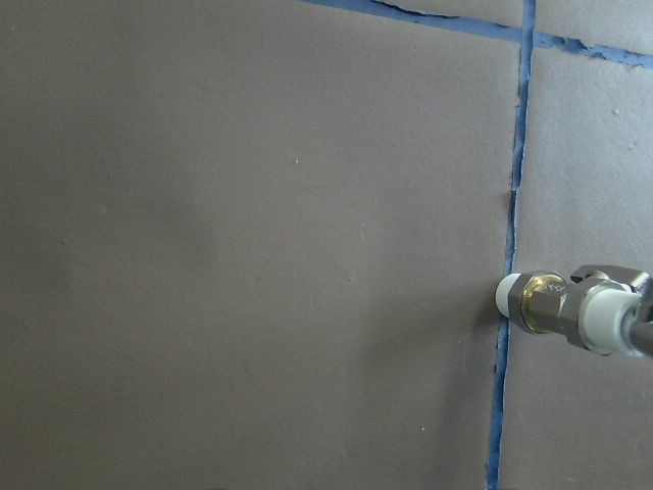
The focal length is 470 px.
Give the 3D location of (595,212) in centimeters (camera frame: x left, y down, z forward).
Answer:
(-19.7, -2.6, 34.7)

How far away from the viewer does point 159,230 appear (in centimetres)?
26.9

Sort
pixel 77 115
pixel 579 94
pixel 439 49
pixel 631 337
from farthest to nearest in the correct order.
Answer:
pixel 579 94, pixel 439 49, pixel 77 115, pixel 631 337

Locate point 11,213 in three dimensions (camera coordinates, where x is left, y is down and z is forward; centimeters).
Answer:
(16.6, -1.8, 24.9)

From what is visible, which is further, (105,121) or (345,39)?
(345,39)

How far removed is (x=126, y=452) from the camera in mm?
270

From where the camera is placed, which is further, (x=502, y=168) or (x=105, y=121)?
(x=502, y=168)

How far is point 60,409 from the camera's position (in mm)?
260

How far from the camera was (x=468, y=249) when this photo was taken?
1.055 feet

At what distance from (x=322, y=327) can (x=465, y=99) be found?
177 mm

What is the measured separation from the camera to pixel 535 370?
0.341 m

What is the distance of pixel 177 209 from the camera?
0.271 meters

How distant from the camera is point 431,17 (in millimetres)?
305

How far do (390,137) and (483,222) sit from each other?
0.087 metres

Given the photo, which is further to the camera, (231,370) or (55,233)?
(231,370)

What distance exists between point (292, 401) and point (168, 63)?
0.211 m

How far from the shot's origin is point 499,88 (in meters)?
0.321

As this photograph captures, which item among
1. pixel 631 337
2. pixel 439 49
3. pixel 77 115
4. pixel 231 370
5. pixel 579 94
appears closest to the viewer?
pixel 631 337

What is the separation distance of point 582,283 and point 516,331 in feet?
0.256

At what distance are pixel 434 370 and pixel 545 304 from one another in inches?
3.31

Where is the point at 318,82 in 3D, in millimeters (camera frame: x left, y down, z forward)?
(5, -101, 289)

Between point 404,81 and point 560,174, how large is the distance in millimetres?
133

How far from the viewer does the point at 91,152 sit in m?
0.258
